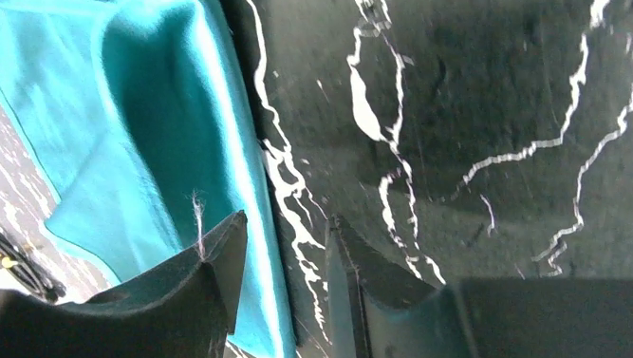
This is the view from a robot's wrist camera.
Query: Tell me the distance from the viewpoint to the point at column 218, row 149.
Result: about 7.1 inches
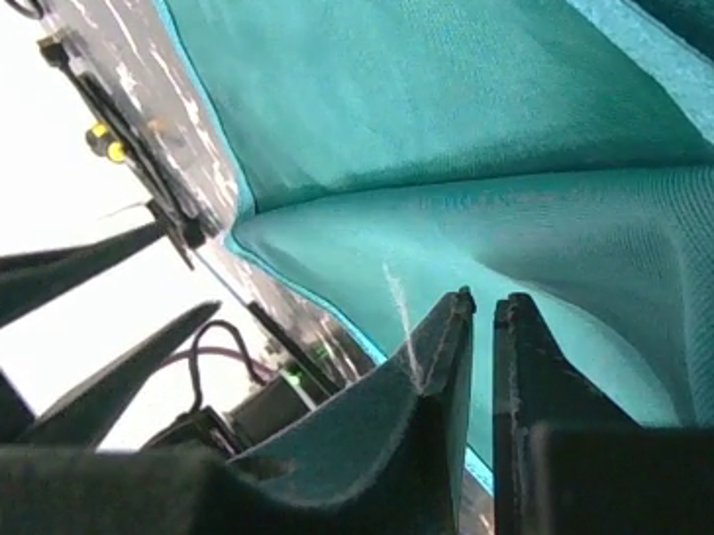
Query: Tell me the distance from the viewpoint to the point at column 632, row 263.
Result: about 4.8 inches
